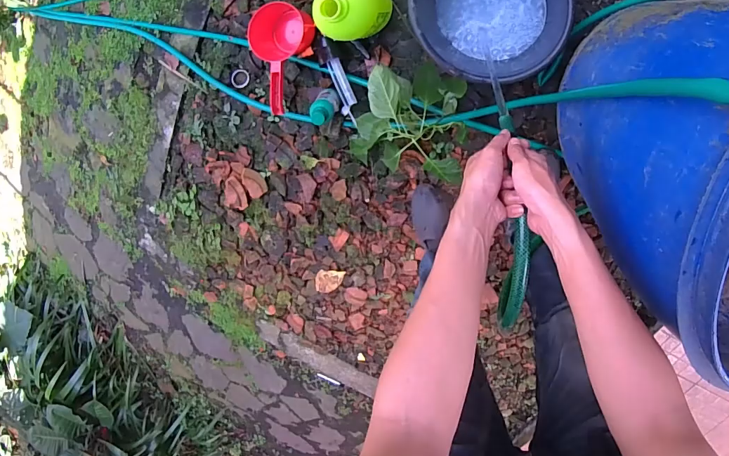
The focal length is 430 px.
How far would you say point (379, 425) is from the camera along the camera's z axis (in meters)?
0.372

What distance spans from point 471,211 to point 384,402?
0.729 feet

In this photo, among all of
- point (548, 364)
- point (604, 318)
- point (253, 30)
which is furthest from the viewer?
point (253, 30)

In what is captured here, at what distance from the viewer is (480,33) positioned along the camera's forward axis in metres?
0.809

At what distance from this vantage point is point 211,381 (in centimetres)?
176.6

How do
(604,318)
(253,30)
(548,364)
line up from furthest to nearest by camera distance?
(253,30)
(548,364)
(604,318)

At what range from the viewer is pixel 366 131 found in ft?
2.839

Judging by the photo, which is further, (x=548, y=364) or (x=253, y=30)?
(x=253, y=30)

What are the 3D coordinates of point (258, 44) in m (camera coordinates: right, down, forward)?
(-0.268, -0.425, 0.943)

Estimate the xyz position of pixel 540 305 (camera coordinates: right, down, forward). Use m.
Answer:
(0.329, 0.148, 0.761)

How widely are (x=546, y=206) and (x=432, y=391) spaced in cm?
22.7

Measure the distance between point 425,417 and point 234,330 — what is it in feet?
4.407

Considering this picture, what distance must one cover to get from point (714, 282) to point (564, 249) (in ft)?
0.550

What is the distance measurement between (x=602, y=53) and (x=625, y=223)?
0.957 feet

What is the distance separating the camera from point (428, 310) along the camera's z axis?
419 mm

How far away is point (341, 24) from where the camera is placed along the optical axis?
0.774m

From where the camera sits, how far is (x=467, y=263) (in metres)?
0.443

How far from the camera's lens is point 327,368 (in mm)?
1529

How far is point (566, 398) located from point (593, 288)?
0.294m

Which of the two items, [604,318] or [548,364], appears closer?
[604,318]

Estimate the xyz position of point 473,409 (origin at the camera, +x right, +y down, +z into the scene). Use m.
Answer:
(0.147, 0.263, 0.569)

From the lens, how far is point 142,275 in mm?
1587
